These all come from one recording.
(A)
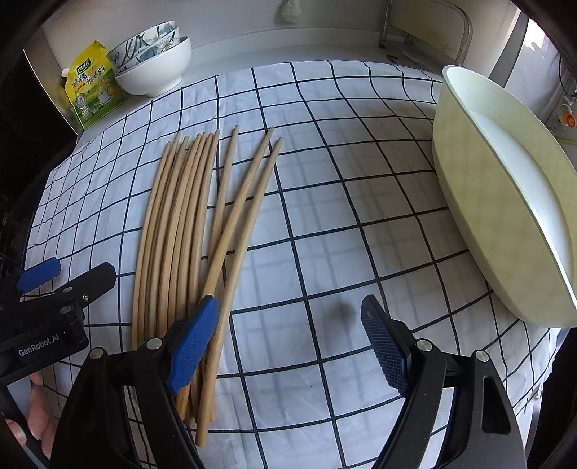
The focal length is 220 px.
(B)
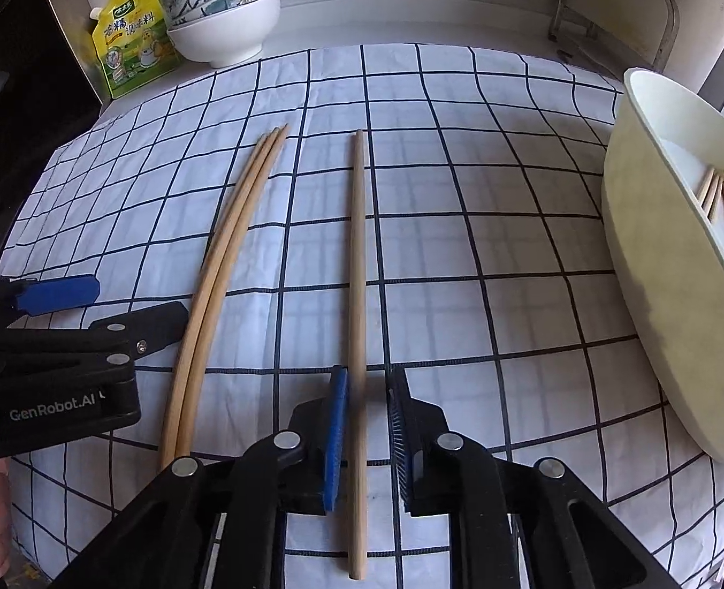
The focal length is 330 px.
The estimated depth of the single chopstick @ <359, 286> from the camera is 5.9 inches.
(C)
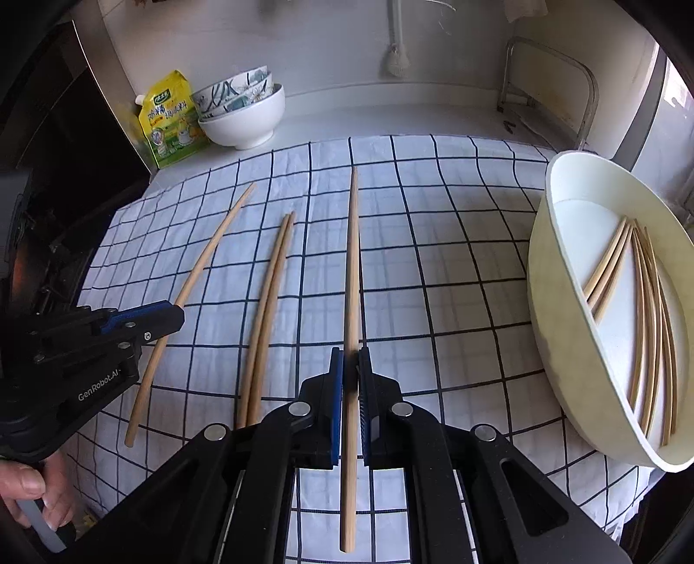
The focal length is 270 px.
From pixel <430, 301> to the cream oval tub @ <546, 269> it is 3.5 inches.
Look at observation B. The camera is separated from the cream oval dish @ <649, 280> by 4.0 inches.
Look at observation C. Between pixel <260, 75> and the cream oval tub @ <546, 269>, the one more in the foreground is the cream oval tub @ <546, 269>.
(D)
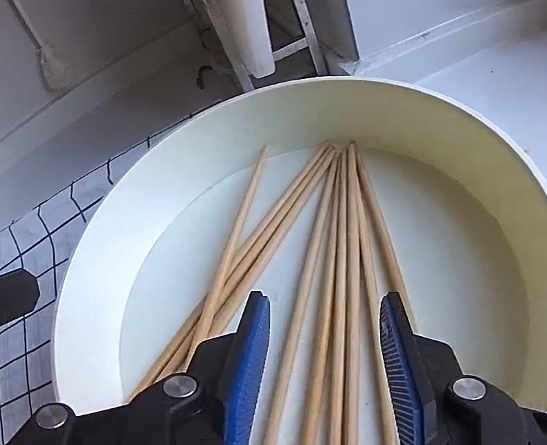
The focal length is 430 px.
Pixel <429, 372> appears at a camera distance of 3.2 inches.
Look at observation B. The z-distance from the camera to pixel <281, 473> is 2.7 inches.
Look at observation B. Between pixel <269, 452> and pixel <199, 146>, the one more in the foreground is pixel <269, 452>.
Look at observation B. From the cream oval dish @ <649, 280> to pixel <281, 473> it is 6.1 inches.
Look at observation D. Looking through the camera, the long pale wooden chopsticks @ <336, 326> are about 9.1 inches away.
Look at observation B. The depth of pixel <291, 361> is 5.4 inches.
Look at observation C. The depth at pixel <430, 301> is 7.5 inches.
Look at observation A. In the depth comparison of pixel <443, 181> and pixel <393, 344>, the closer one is pixel <393, 344>.
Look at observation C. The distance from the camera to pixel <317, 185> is 10.5 inches.
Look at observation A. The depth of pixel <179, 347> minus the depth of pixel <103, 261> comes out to -2.9 inches.
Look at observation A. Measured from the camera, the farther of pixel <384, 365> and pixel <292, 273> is pixel <292, 273>.
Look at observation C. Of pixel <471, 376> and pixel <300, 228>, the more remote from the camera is pixel <300, 228>.
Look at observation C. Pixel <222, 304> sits 8.3 inches from the camera.
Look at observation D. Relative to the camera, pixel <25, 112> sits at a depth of 20.1 inches.
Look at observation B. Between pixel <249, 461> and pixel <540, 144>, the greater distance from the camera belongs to pixel <540, 144>.
